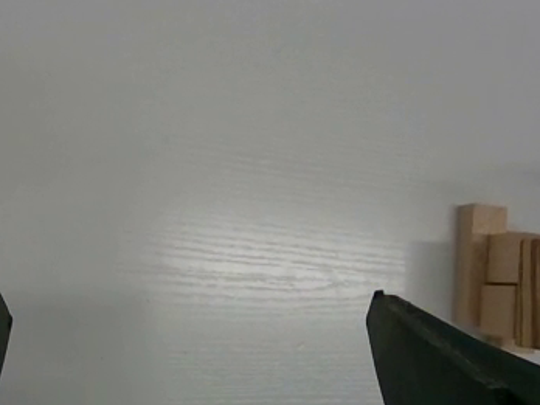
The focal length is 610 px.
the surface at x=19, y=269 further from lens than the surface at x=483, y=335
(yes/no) No
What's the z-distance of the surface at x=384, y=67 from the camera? 38.8cm
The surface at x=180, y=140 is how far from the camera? 34.2cm
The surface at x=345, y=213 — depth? 36.9cm
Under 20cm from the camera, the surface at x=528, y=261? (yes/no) No
